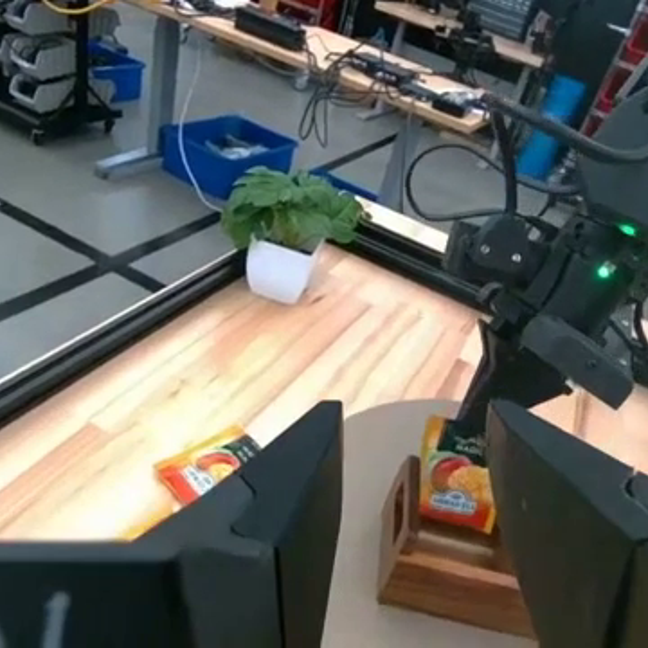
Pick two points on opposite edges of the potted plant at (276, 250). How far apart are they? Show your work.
Real size ~ 13.4 cm
Endpoints: (258, 294), (309, 175)
Size in the image = sqrt((309 - 258)**2 + (294 - 175)**2) = 129 px
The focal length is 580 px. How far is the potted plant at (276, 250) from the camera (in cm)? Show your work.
Depth = focal length * real size / size in the image = 580 * 13.4 / 129 = 60.2 cm
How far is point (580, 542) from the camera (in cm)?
7.0
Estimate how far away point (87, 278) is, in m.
1.966
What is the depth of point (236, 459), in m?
0.429
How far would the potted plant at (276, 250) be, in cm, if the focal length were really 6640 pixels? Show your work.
Depth = focal length * real size / size in the image = 6640 * 13.4 / 129 = 689.7 cm
